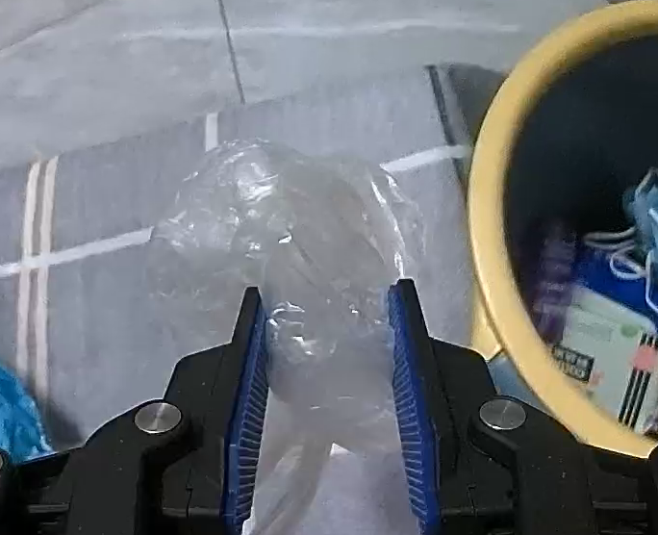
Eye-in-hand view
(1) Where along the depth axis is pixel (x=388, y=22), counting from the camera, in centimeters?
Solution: about 64.0 cm
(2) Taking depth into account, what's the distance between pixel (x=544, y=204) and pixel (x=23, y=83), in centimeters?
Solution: about 71.6 cm
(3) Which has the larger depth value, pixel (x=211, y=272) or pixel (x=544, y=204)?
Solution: pixel (x=544, y=204)
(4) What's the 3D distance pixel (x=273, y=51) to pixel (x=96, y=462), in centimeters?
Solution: about 64.9 cm
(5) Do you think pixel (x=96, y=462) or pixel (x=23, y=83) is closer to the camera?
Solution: pixel (x=96, y=462)
